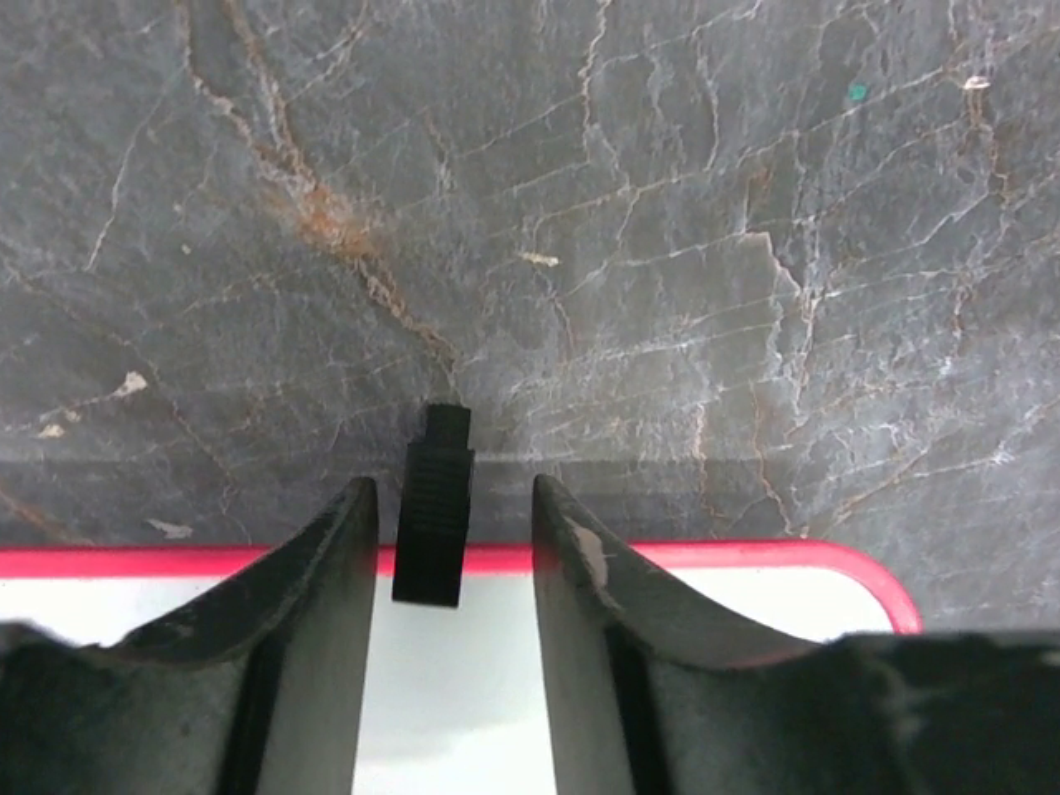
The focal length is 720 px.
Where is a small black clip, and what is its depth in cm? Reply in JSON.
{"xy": [438, 514], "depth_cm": 13.6}
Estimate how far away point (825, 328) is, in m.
0.14
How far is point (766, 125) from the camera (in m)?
0.11
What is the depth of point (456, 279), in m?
0.13
